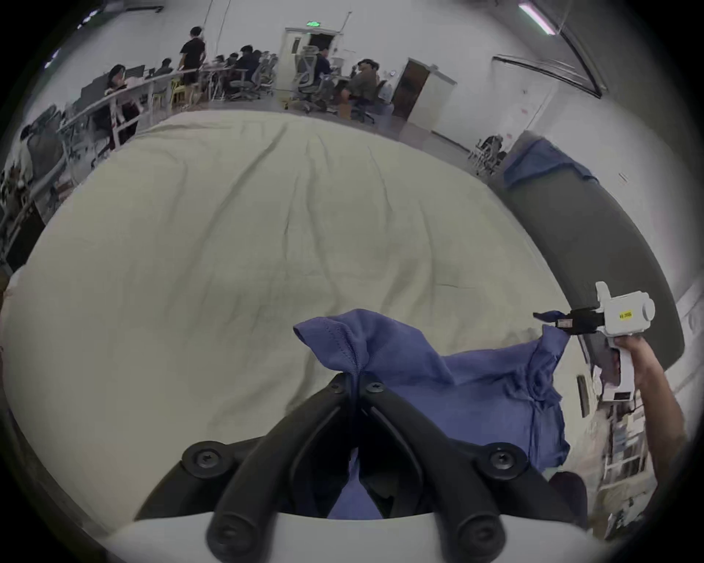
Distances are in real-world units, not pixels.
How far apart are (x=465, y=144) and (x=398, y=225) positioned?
830.3 centimetres

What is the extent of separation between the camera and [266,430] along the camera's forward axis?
0.173 metres

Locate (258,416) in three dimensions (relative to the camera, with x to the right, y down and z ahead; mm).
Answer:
(-101, 144, 179)

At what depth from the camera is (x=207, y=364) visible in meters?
0.189

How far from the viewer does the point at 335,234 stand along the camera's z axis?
0.365 metres

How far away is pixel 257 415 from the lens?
7.05 inches

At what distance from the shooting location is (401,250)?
395mm

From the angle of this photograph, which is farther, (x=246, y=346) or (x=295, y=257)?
(x=295, y=257)

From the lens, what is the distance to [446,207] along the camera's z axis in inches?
23.49

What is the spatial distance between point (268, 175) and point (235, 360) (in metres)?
0.402

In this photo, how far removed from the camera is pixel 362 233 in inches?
15.33

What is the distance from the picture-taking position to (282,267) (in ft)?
0.963

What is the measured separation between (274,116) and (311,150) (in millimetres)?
464

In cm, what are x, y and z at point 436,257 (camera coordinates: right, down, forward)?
(17.8, -5.2, 41.8)

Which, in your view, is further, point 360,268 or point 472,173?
point 472,173

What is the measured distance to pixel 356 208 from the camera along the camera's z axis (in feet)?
1.410

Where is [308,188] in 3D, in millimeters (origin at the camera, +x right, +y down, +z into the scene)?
(-97, -206, 424)

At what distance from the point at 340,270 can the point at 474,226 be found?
1.725 feet

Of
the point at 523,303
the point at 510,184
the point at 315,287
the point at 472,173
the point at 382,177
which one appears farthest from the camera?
the point at 472,173

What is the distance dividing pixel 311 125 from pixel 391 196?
1.914ft

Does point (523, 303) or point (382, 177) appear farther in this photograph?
point (382, 177)

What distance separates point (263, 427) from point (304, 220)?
0.326 meters

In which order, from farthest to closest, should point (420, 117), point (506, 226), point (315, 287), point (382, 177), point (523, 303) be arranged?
point (420, 117)
point (506, 226)
point (382, 177)
point (523, 303)
point (315, 287)
